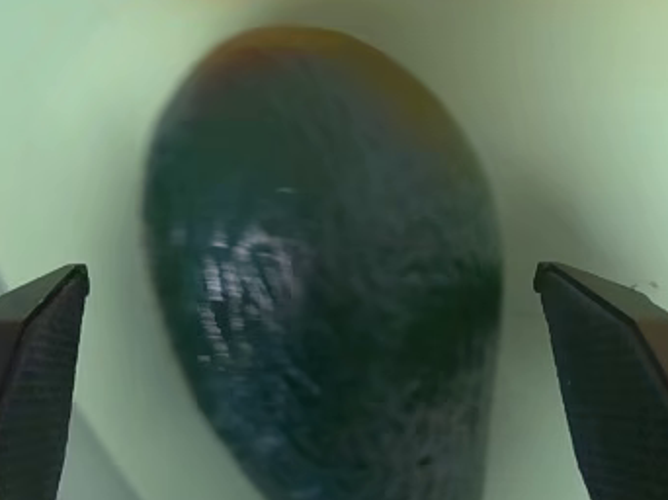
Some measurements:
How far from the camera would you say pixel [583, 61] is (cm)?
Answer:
14.3 cm
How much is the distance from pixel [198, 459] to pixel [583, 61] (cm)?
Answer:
10.6 cm
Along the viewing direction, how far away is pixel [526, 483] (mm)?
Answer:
140 mm
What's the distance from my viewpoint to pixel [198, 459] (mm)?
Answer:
155 mm
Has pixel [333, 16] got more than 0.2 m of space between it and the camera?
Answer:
no
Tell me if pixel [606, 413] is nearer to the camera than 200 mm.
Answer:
yes
